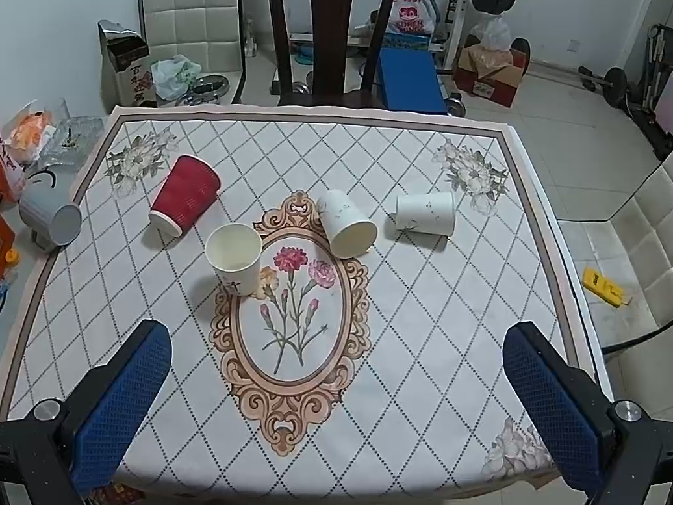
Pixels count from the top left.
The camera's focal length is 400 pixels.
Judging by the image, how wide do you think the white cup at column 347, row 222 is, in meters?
Approximately 0.061 m.
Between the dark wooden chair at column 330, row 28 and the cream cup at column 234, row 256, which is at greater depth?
I'd go with the dark wooden chair.
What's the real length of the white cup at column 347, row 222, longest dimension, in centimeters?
It's 10.0 cm long.
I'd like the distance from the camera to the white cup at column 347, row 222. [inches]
It's about 21.1 in away.
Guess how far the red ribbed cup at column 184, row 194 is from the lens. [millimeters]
559 mm from the camera.
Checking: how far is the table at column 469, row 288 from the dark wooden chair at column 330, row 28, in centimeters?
101.6 cm or so.
